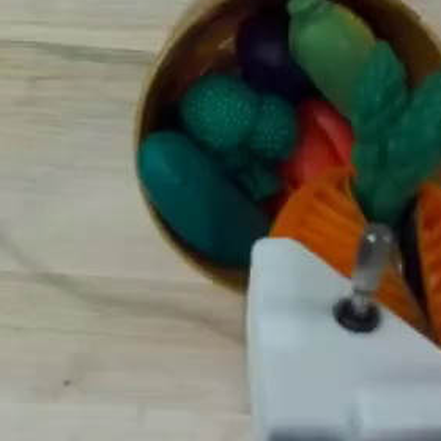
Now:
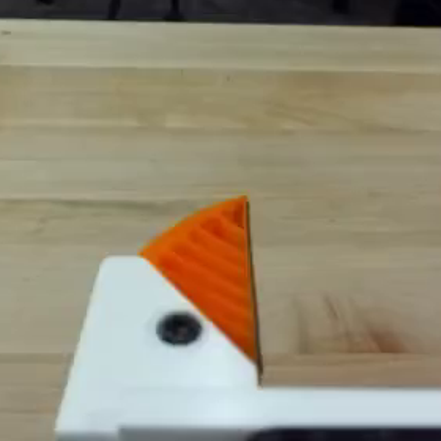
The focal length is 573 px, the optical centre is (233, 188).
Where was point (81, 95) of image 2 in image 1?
[58, 175]
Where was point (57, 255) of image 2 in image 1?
[41, 398]
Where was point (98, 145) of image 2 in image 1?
[89, 251]
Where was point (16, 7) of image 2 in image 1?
out of view
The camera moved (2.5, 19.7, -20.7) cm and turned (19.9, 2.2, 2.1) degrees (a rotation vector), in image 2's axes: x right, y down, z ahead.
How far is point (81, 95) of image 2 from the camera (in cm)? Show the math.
In image 1: (58, 175)
Lens distortion: small
Corrected for the turn = (58, 175) rotated by (-19.9, -2.2, -2.1) degrees = (26, 390)
Shift in y = 390 - 95 = 295 px
Pixels from centre = 390 - 188 = 202 px
Depth = (focal length × move down - pixels from centre × move ahead) / shift = (573 × 19.7 - 202 × (-20.7)) / 295 = (11288.1 - (-4181.4)) / 295 = 15469.5 / 295 = 52.4 cm
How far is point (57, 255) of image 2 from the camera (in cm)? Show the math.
In image 1: (41, 398)
Lens distortion: small
Corrected for the turn = (41, 398) rotated by (-19.9, -2.2, -2.1) degrees = (-18, 686)
Shift in y = 686 - 255 = 431 px
Pixels from centre = 686 - 188 = 498 px
Depth = (focal length × move down - pixels from centre × move ahead) / shift = (573 × 19.7 - 498 × (-20.7)) / 431 = (11288.1 - (-10308.6)) / 431 = 21596.7 / 431 = 50.1 cm
